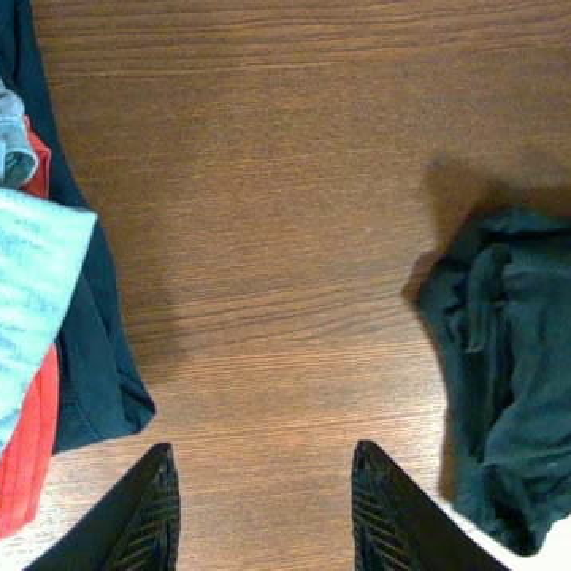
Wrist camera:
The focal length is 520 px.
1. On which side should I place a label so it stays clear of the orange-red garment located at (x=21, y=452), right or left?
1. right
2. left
1
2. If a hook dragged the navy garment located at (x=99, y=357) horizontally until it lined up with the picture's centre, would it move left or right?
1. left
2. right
2
